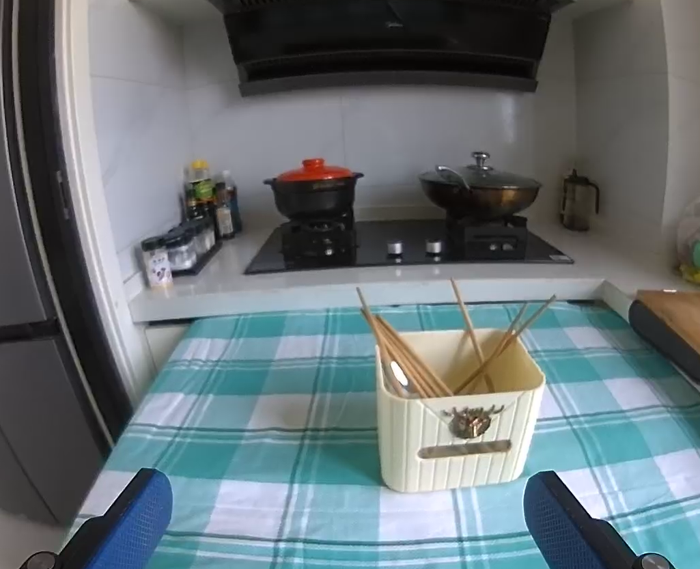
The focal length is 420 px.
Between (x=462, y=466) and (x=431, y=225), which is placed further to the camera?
(x=431, y=225)

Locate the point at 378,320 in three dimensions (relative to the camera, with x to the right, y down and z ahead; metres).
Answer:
(0.031, 0.040, 0.471)

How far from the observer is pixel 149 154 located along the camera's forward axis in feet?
3.132

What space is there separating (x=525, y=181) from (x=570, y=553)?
1048mm

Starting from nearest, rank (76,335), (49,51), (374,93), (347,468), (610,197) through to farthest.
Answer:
(347,468), (49,51), (76,335), (610,197), (374,93)

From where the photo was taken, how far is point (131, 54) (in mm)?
823

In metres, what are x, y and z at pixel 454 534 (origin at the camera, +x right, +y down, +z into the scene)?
(0.103, 0.236, 0.344)

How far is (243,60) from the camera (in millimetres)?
1051

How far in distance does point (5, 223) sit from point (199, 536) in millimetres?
799

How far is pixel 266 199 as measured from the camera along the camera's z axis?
133.1cm

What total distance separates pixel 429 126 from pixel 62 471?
5.018 feet

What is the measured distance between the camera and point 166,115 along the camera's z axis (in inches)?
41.67

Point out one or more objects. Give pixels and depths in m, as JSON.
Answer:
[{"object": "spoon", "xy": [396, 373], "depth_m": 0.446}, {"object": "stove", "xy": [404, 246], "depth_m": 1.015}, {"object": "wok", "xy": [479, 188], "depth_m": 0.919}, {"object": "red-lidded pot", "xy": [313, 188], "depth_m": 0.986}, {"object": "cream ribbed utensil box", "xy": [458, 433], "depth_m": 0.367}]

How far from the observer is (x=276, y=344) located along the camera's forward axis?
0.722 m

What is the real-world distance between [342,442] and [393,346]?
0.136 metres

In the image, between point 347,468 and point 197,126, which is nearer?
point 347,468

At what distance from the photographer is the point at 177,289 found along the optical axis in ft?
2.862

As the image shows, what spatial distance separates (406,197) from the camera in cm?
133.7
